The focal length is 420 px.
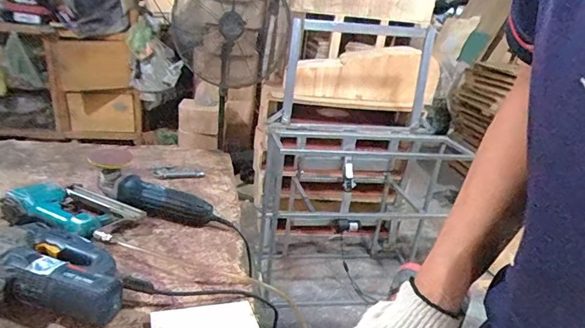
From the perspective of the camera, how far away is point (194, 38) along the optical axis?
8.402ft

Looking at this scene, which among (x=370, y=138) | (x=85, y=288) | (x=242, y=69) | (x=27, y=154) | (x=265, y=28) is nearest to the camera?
(x=85, y=288)

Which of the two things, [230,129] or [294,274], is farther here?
[230,129]

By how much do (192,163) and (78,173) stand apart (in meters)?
0.279

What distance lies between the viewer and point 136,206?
79.9 cm

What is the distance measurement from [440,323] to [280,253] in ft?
5.415

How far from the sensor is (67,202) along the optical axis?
31.38 inches

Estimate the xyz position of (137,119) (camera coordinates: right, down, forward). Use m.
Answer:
(-1.025, -0.294, 2.700)

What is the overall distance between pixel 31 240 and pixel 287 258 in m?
1.414

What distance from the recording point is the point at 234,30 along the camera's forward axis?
2091mm

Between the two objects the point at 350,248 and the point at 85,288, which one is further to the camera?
the point at 350,248

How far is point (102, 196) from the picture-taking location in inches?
33.05

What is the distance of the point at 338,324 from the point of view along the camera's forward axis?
1.600 m

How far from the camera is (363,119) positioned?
198.7cm

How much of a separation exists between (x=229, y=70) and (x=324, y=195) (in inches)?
32.41

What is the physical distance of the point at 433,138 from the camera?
70.44 inches

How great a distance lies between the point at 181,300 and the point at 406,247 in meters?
1.612

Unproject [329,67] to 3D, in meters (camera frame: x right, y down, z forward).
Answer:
(0.166, -0.443, 1.944)

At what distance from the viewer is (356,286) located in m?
1.818

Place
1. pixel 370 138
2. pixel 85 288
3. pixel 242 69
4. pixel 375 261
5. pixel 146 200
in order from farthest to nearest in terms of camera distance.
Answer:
pixel 242 69, pixel 375 261, pixel 370 138, pixel 146 200, pixel 85 288

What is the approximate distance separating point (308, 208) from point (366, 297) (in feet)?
1.586

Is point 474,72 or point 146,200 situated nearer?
point 146,200

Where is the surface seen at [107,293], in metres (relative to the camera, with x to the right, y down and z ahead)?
(-0.249, 0.174, 0.536)
